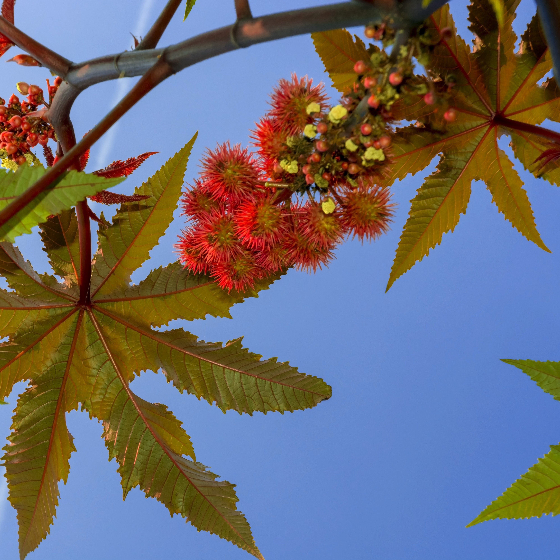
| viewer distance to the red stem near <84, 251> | 29 centimetres |
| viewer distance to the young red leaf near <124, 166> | 29 centimetres |
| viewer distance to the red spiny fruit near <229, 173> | 24 centimetres |
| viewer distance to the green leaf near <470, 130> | 28 centimetres |
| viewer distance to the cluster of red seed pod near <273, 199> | 24 centimetres |
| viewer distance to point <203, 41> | 20 centimetres |
